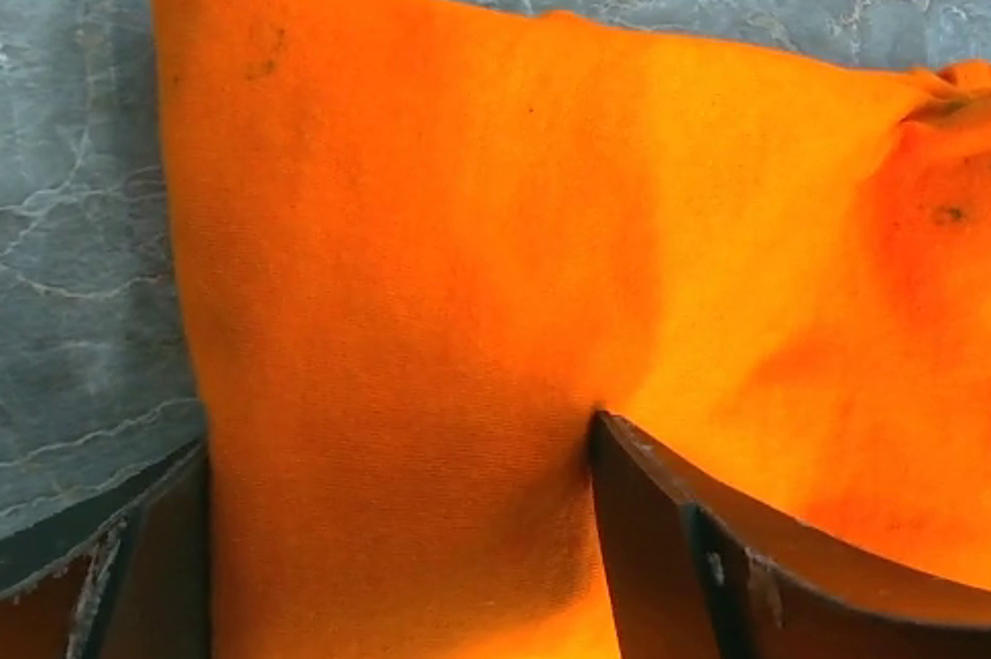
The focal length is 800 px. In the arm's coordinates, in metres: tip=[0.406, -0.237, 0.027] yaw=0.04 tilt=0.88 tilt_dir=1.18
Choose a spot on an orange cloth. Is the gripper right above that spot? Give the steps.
Orange cloth: at (467, 224)
Going straight down, the gripper lands at: (413, 438)
Error right in the picture ~ 0.005 m
Error up in the picture ~ 0.039 m
Picture right, in the arm's axes = (cos(yaw), sin(yaw)) = (cos(0.04), sin(0.04)) = (0.999, 0.040)
Picture up, in the arm's axes = (-sin(yaw), cos(yaw)) = (-0.040, 0.999)
Move = error right * picture right + error up * picture up = 0.005 * (0.999, 0.040) + 0.039 * (-0.040, 0.999) = (0.003, 0.039) m
Target = tip + move = (0.406, -0.237) + (0.003, 0.039) = (0.409, -0.198) m
Distance to move = sqrt(0.003**2 + 0.039**2) = 0.039 m
Lined up (within 0.02 m)? 0.039 >= 0.02, so no
